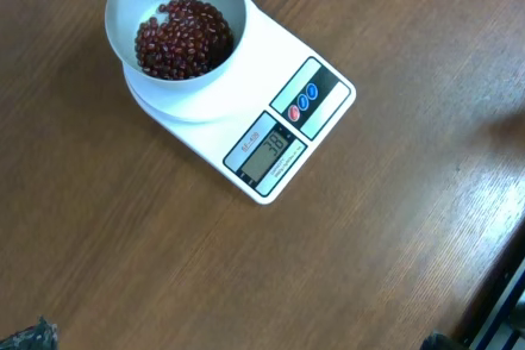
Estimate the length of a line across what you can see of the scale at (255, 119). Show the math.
Real span ~ 15.2 cm
Opposite edges: (188, 145), (282, 28)
Span in the image = sqrt((282 - 188)**2 + (145 - 28)**2) = 150 px
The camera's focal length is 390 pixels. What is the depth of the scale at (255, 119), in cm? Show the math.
Depth = focal length * real span / span in the image = 390 * 15.2 / 150 = 39.5 cm
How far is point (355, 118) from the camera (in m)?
0.40
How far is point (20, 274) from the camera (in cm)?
38.1
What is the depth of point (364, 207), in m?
0.39
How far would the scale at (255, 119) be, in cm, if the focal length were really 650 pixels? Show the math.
Depth = focal length * real span / span in the image = 650 * 15.2 / 150 = 65.9 cm
